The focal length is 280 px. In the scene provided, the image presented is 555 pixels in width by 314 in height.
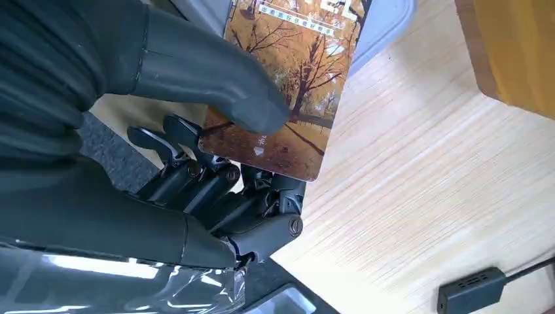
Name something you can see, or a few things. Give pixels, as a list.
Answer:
- card [291,79]

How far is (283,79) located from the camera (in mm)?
128
